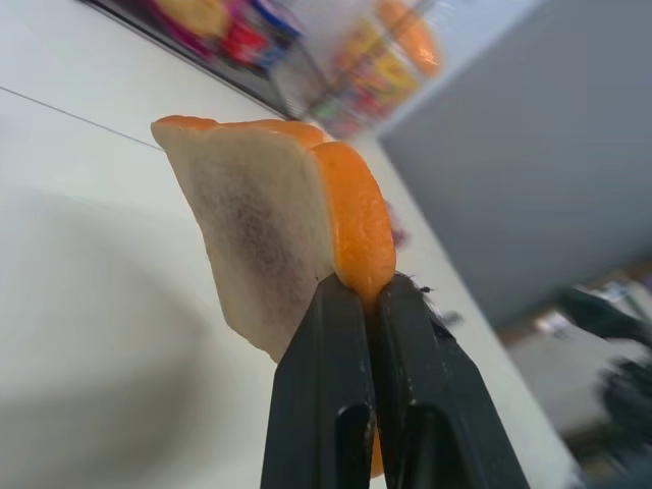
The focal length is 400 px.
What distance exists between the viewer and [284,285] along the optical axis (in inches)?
5.25

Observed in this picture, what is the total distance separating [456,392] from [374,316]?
24 mm

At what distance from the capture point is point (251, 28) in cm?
50.7

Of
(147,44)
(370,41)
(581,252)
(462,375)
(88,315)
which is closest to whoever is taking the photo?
(462,375)

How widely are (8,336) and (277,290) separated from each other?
4.48 inches

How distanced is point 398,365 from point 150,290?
0.194 meters

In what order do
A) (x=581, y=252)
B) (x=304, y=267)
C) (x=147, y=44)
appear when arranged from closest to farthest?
(x=304, y=267)
(x=147, y=44)
(x=581, y=252)

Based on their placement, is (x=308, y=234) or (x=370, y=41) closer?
(x=308, y=234)

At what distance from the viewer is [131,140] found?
29.1 cm

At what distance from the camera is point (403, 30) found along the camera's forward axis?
58.3 cm

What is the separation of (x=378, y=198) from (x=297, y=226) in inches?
1.19

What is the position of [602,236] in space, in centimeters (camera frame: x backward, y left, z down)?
(-82.1, -56.4, -2.1)

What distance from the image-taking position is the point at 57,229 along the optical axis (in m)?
0.203

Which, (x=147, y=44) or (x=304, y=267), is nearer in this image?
(x=304, y=267)

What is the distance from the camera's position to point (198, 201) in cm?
16.5

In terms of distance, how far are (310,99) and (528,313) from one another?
0.614 m

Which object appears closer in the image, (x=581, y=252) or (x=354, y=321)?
(x=354, y=321)

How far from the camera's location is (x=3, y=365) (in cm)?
15.2

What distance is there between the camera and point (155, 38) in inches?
16.21

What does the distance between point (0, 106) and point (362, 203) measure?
24.4 centimetres

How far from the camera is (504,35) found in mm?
864

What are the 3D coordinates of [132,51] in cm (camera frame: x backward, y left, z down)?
(-36.9, 18.0, -18.1)

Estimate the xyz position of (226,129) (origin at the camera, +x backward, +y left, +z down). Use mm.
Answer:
(-123, 31, -36)
